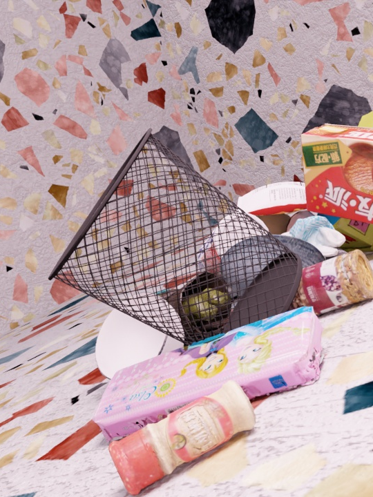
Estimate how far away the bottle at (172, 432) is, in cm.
47.7
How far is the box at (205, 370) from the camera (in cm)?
59.7
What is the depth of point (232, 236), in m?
0.849
